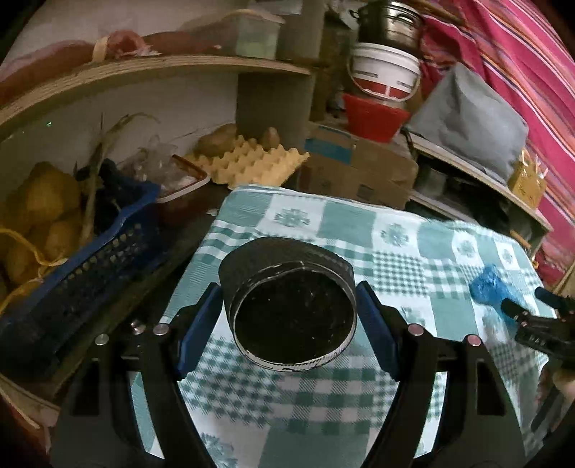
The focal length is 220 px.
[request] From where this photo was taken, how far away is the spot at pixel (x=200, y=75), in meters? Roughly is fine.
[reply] About 0.47 meters
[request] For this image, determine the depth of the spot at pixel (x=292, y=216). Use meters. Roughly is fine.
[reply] About 0.32 meters
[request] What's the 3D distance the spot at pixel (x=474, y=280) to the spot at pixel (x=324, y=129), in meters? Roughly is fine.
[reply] About 0.57 meters
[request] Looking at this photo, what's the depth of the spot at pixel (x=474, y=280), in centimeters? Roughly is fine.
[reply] About 24 centimeters
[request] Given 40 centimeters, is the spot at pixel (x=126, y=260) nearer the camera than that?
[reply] Yes
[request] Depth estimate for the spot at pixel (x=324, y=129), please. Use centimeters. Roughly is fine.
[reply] About 63 centimeters
